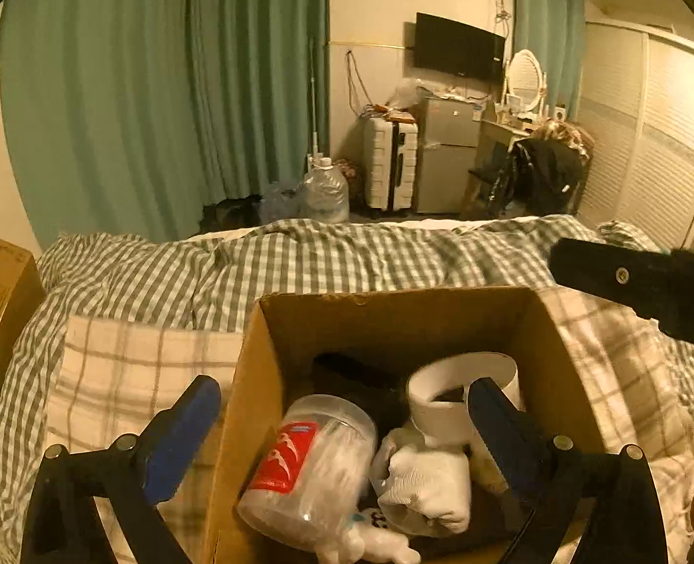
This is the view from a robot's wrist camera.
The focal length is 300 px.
At what distance from the camera does pixel x=352, y=138 appear?
1.93 m

Kindly provide the distance between pixel x=238, y=342 and pixel x=201, y=245.
0.21 m

Check if pixel x=351, y=130 is closer to camera than pixel x=238, y=342. Yes or no?
no

Checking: how far is pixel x=209, y=149 from my camera right now?
1.75 m

